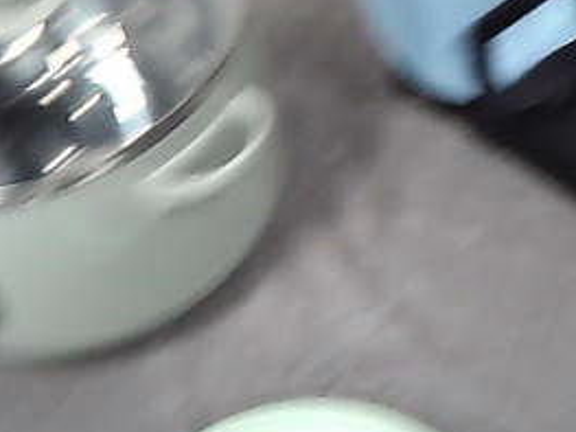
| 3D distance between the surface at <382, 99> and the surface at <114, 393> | 10.6 in. |
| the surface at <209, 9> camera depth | 21.8 in. |
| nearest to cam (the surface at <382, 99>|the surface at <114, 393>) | The surface at <114, 393>. |
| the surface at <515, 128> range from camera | 23.7 in. |
